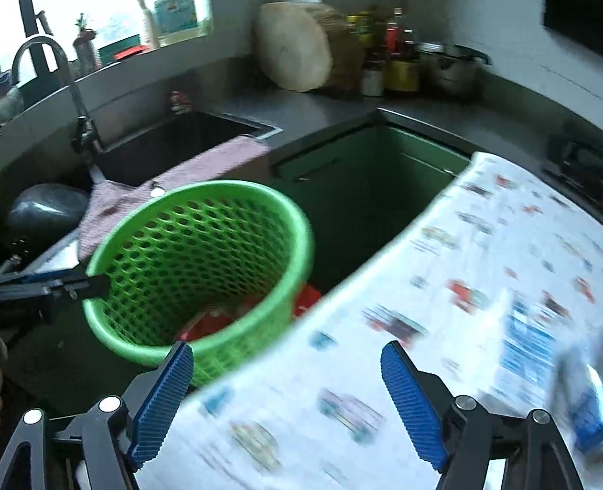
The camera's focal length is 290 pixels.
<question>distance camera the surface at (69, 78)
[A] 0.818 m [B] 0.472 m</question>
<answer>B</answer>
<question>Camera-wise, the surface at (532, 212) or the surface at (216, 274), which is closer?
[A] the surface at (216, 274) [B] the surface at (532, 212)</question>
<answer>B</answer>
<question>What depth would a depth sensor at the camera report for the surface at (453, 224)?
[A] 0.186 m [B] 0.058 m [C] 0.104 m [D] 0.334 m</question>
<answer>D</answer>
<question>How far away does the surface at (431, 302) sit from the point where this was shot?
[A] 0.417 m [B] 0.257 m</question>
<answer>B</answer>
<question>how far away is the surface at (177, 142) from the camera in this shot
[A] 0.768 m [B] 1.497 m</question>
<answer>A</answer>
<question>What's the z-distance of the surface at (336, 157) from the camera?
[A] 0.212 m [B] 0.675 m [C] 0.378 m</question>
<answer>B</answer>
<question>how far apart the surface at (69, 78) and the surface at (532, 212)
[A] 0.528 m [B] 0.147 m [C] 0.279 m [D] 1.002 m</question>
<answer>D</answer>
